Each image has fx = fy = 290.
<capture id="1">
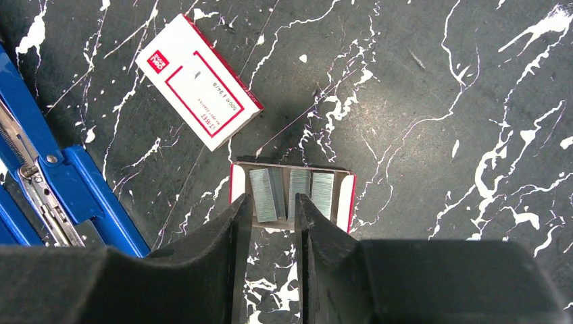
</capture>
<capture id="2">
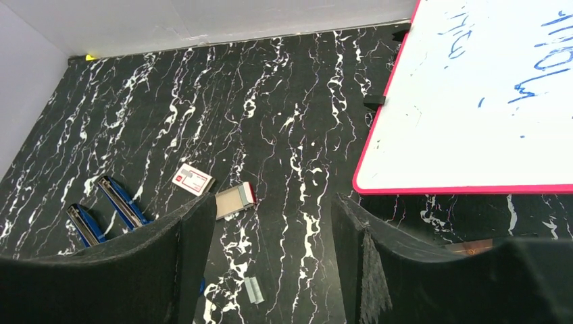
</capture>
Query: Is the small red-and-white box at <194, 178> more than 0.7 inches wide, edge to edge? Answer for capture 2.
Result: Yep
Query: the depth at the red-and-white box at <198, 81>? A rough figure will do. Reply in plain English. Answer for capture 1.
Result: It's about 7 inches away.
